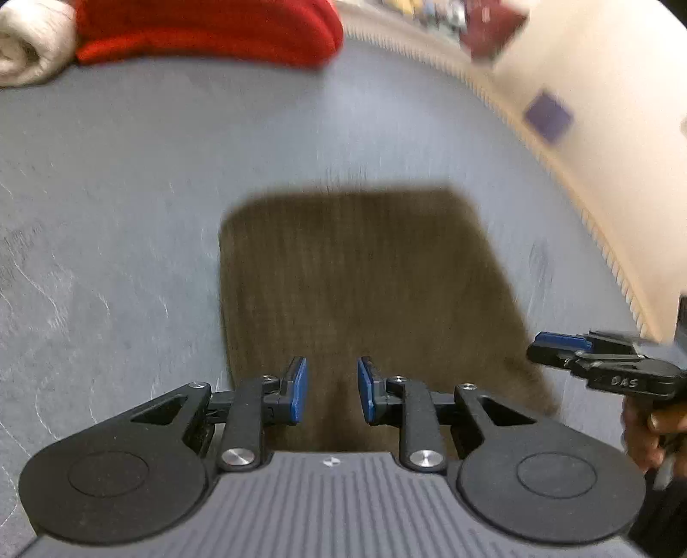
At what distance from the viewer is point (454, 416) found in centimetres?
9.5

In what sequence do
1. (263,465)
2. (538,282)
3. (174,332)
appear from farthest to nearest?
1. (538,282)
2. (174,332)
3. (263,465)

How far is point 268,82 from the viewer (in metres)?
0.459

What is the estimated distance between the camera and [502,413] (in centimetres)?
8.3

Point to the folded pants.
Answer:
[365,283]

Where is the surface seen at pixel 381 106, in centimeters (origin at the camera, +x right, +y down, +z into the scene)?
(8.8, -35.7, 54.8)

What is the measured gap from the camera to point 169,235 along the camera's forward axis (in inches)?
9.70

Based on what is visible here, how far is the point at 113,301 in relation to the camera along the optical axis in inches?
7.87

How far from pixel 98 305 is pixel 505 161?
82.5 centimetres

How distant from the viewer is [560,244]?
0.547 metres

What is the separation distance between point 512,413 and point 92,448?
11.2 centimetres

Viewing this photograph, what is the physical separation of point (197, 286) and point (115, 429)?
184 millimetres

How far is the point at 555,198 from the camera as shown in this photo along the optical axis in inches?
27.65

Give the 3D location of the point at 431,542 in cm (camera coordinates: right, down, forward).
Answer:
(1.6, 4.1, 3.9)

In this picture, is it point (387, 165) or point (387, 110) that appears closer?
point (387, 165)

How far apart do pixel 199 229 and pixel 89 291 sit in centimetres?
11.0

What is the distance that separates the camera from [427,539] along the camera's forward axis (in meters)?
0.040

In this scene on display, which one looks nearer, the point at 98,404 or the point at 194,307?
the point at 98,404
